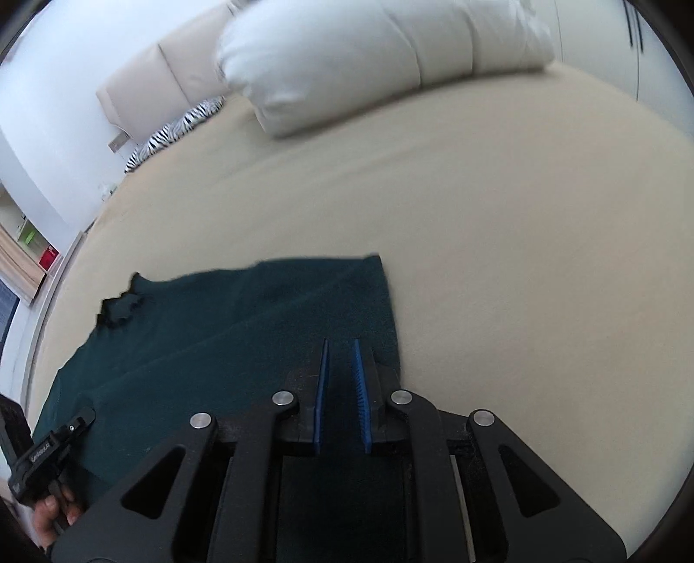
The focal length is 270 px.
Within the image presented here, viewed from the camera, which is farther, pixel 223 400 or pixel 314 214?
pixel 314 214

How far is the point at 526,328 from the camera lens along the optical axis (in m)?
0.113

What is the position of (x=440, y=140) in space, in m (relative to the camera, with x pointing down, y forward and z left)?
(-0.138, 0.223, -0.095)

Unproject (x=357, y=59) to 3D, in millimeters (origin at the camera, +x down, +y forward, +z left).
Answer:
(-242, 216, -16)

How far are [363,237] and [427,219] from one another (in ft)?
0.152

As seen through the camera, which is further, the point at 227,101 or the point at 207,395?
the point at 227,101

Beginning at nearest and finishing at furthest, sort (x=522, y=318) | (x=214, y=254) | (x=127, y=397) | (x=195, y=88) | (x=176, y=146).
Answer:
(x=522, y=318) < (x=127, y=397) < (x=214, y=254) < (x=176, y=146) < (x=195, y=88)

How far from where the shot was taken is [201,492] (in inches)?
1.80

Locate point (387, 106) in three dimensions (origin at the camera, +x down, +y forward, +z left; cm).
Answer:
(-22.4, 28.6, -5.7)

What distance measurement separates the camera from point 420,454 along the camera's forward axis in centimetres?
5.6

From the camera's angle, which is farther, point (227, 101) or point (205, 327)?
point (227, 101)

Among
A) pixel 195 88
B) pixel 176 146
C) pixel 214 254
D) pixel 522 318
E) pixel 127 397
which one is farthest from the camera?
pixel 195 88

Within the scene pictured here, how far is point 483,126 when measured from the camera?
0.220 m

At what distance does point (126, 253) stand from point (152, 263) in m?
0.132

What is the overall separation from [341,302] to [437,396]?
0.072 m

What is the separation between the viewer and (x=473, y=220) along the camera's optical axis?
162mm

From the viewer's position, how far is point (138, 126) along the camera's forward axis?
100.6 centimetres

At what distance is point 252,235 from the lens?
0.725 ft

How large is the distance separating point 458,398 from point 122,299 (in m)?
0.334

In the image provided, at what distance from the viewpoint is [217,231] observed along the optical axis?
249mm

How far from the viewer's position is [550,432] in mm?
81

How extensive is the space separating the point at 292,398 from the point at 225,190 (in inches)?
11.94

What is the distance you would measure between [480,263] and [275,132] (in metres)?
0.336
